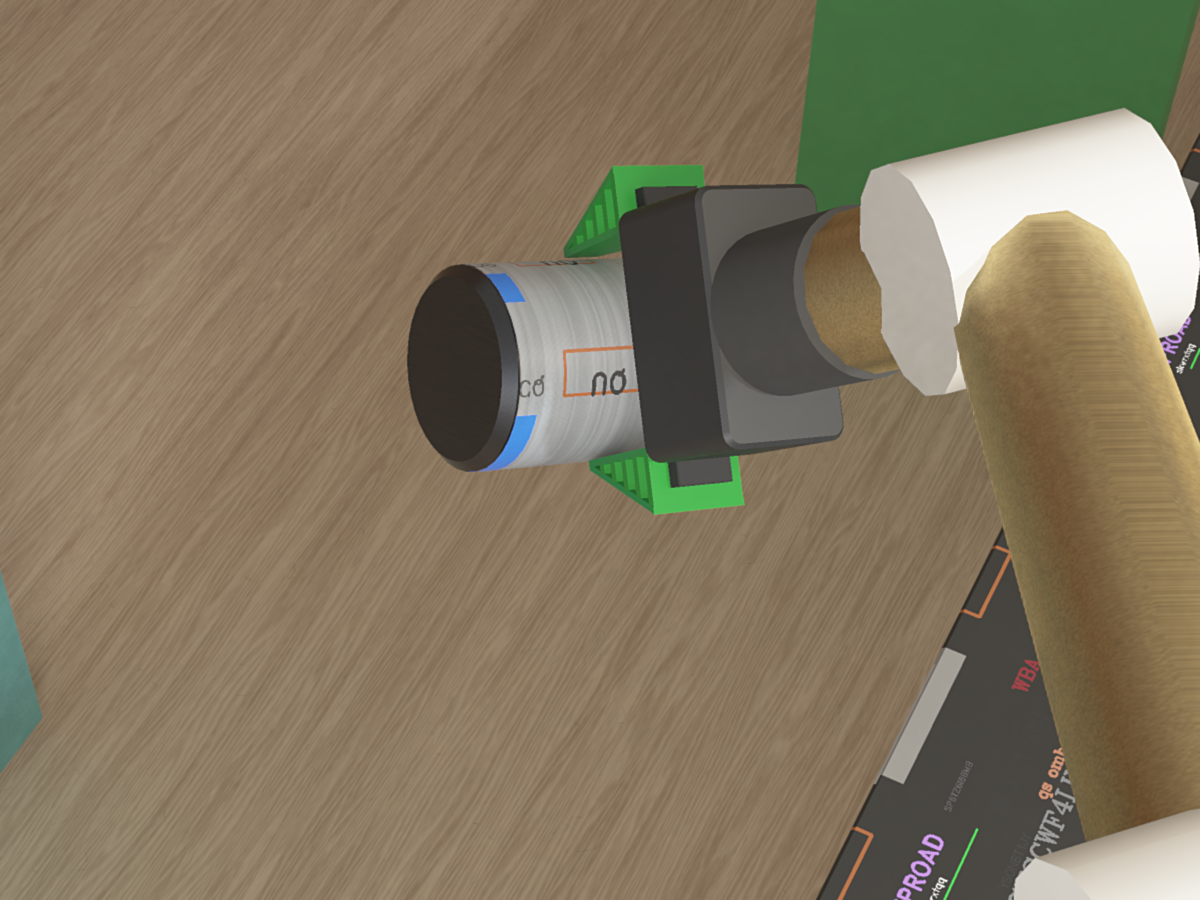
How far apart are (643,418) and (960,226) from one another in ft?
0.614

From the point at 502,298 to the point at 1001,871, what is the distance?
1.301 feet

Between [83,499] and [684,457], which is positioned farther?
[83,499]

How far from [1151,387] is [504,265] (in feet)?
1.043

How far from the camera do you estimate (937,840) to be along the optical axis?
3.618ft

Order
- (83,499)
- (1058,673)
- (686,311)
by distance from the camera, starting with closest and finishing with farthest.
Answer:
(1058,673)
(686,311)
(83,499)

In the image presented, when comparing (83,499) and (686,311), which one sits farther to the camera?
(83,499)

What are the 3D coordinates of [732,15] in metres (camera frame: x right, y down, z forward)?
(0.151, -0.494, 2.816)

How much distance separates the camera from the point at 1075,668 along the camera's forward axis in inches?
21.43

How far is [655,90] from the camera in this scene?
2738mm

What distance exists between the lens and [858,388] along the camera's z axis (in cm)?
247.9

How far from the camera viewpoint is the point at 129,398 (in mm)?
2450

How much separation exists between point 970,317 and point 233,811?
159.5 cm

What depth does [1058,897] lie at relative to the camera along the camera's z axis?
47.8 cm

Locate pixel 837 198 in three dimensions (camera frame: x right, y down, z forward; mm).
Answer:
(246, -261, 2571)

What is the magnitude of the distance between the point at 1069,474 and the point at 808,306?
18.2 cm

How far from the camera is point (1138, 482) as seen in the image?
578mm

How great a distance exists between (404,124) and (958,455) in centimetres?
72.0

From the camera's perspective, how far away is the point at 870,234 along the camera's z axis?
72.5 cm

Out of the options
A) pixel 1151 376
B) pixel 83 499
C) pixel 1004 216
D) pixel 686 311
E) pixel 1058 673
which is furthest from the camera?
pixel 83 499

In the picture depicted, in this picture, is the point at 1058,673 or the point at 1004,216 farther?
the point at 1004,216

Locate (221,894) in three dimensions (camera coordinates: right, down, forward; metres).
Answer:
(-0.323, 0.379, 2.115)

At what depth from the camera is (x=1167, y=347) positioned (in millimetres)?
1286
